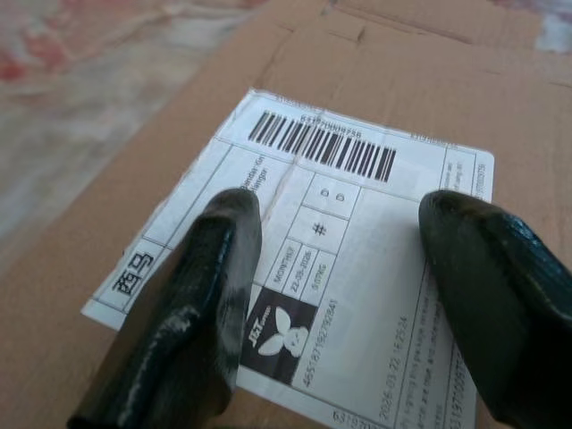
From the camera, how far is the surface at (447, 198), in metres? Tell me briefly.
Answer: Its depth is about 0.087m.
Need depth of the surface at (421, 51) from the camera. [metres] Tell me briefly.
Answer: Close to 0.174m.
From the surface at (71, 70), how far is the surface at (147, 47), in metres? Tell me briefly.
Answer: Looks like 0.034m.
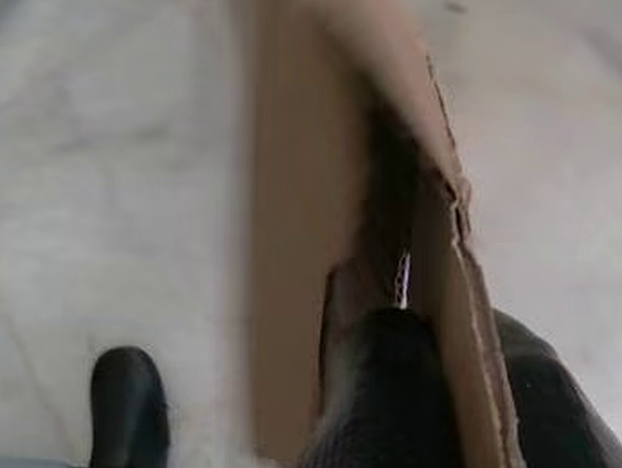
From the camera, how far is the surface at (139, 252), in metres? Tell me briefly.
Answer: Its depth is about 0.742m.
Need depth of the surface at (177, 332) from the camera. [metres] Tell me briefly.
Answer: Close to 0.721m.
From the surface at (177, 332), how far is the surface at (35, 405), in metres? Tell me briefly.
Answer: Looks like 0.166m.
